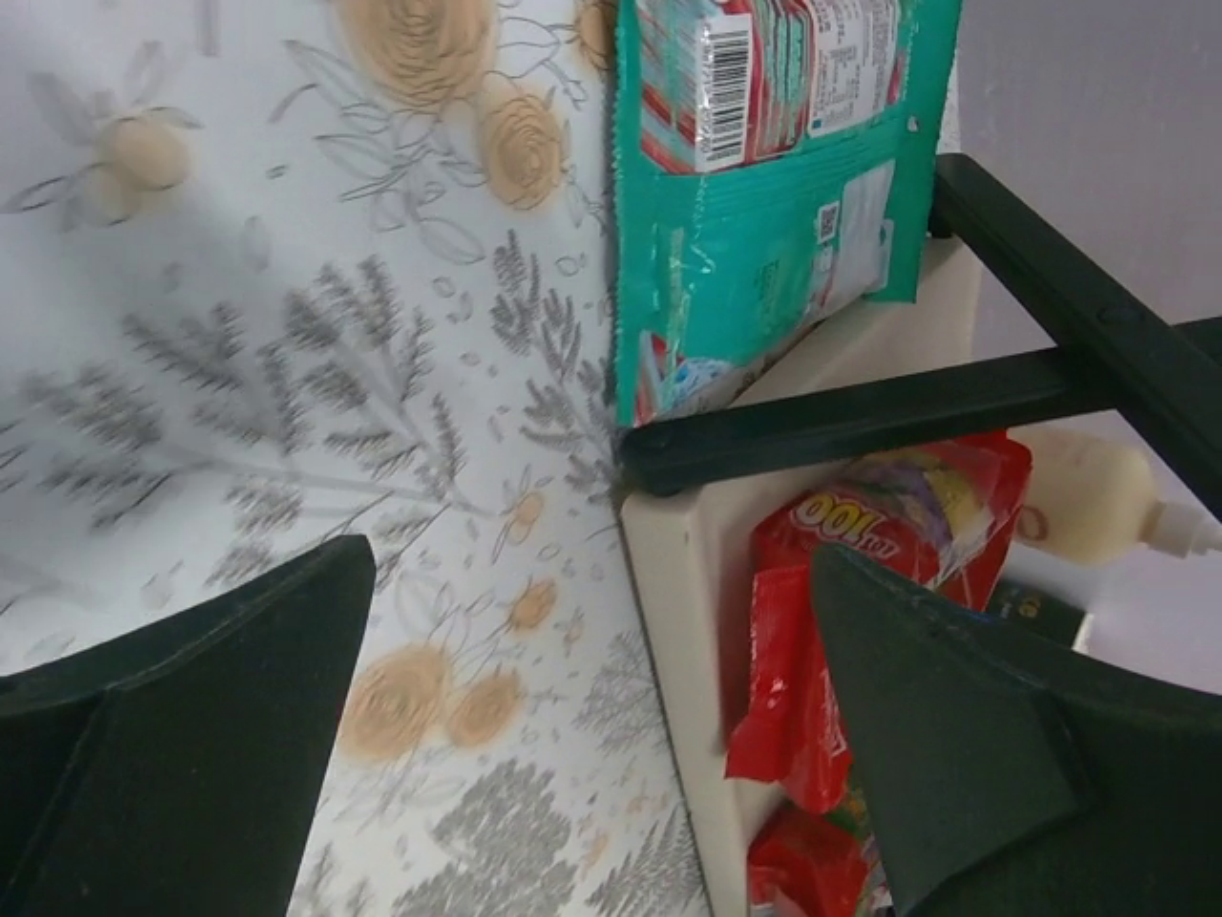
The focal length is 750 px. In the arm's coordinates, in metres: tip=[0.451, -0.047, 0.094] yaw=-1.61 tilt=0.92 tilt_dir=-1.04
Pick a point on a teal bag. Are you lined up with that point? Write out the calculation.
Teal bag: at (778, 123)
Going straight down, the gripper lands at: (390, 458)
Gap right in the image ≈ 0.111 m
Gap up in the image ≈ 0.078 m
Image right, in the arm's axes = (cos(yaw), sin(yaw)) = (cos(-1.61), sin(-1.61)) = (-0.039, -0.999)
Image up, in the arm's axes = (-sin(yaw), cos(yaw)) = (0.999, -0.039)
Move = gap right * image right + gap up * image up = 0.111 * (-0.039, -0.999) + 0.078 * (0.999, -0.039) = (0.074, -0.114) m
New position = tip + move = (0.451, -0.047) + (0.074, -0.114) = (0.525, -0.161) m
Length of the move = sqrt(0.074^2 + (-0.114)^2) = 0.136 m
Lined up (within 0.02 m)? 0.136 >= 0.02, so no
